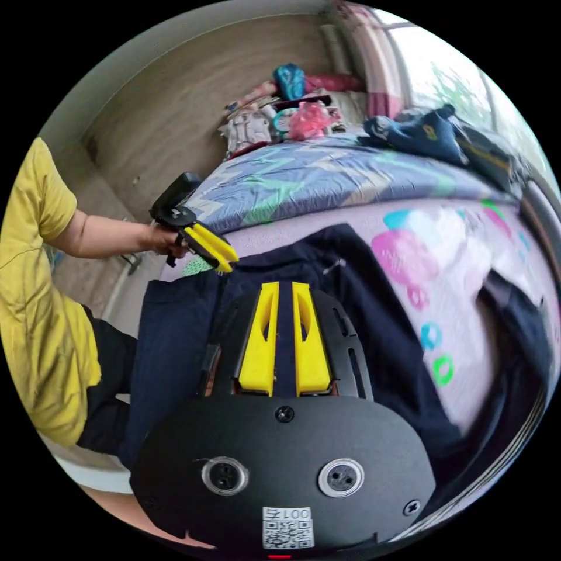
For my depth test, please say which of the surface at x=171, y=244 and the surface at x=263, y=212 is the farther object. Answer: the surface at x=263, y=212
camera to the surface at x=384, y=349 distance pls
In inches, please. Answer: 7.8 in
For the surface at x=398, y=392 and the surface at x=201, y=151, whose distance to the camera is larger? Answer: the surface at x=201, y=151
